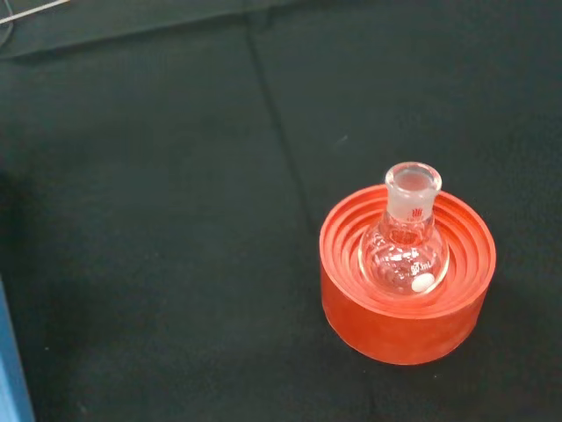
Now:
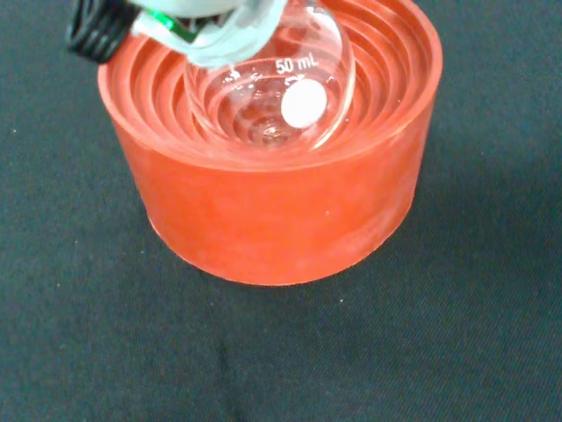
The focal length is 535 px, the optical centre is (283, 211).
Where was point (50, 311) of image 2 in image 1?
[281, 366]
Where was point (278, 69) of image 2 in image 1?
[409, 259]
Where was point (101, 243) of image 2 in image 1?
[303, 329]
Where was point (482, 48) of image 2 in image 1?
[528, 215]
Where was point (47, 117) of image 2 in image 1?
[263, 247]
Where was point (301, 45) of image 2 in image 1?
[422, 248]
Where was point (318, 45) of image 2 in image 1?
[430, 248]
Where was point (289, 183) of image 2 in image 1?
[416, 323]
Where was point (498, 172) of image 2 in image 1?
[530, 305]
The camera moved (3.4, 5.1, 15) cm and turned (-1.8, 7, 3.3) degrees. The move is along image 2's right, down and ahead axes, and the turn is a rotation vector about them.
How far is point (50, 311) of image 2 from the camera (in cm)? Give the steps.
Same point in image 1: (281, 366)
Lens distortion: small
Corrected for the turn = (281, 366) rotated by (1.8, -7, -3.3) degrees = (224, 351)
Shift in x = 224 - 50 = 174 px
Pixels from centre = 224 - 283 = -59 px
Depth = (focal length * move right - pixels from centre * move ahead) / shift = (535 * 3.4 - (-59) * 15) / 174 = (1819 - (-885)) / 174 = 2704 / 174 = 15.5 cm
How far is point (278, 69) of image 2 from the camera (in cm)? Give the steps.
Same point in image 1: (409, 259)
Lens distortion: small
Corrected for the turn = (409, 259) rotated by (1.8, -7, -3.3) degrees = (343, 236)
Shift in y = 236 - 69 = 167 px
Pixels from centre = 236 - 211 = 25 px
Depth = (focal length * move down - pixels from centre * move ahead) / shift = (535 * 5.1 - 25 * 15) / 167 = (2728.5 - 375) / 167 = 2353.5 / 167 = 14.1 cm
